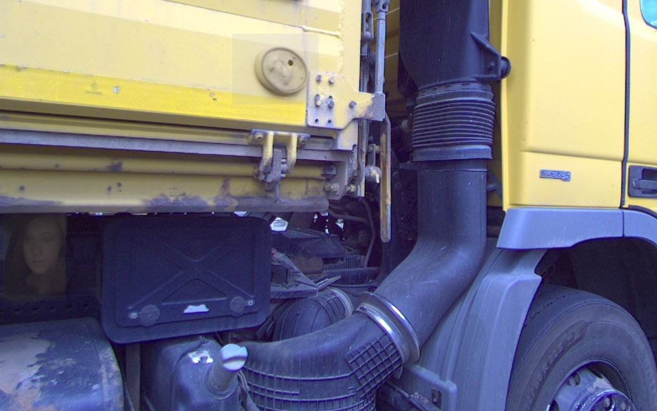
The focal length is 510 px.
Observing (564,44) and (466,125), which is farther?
(564,44)

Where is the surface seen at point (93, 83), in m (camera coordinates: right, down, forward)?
(-0.58, -0.29, 1.24)

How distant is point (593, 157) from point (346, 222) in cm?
132

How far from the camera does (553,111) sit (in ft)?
5.24

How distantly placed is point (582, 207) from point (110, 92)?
152cm

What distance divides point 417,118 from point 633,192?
35.8 inches

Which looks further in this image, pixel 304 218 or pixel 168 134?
pixel 304 218

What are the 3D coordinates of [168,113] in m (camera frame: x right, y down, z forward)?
(-0.43, -0.24, 1.34)

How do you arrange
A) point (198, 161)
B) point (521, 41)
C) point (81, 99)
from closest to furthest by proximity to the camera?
point (198, 161)
point (81, 99)
point (521, 41)

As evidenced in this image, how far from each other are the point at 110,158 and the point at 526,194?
1.29 meters

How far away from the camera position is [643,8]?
190 cm

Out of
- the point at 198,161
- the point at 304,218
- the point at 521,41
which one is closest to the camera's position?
the point at 198,161

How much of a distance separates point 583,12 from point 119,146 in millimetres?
1387

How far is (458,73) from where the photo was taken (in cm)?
159

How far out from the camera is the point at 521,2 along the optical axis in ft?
5.08

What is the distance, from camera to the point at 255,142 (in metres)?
1.27

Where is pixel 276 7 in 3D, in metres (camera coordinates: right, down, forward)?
(-0.13, -0.46, 1.20)

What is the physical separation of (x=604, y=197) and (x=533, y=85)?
690mm

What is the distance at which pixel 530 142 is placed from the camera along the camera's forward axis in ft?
4.78

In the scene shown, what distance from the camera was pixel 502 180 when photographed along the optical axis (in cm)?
167

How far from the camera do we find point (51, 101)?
1.18 metres

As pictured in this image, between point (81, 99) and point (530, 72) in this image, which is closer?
point (81, 99)

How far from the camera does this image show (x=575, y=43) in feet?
5.11
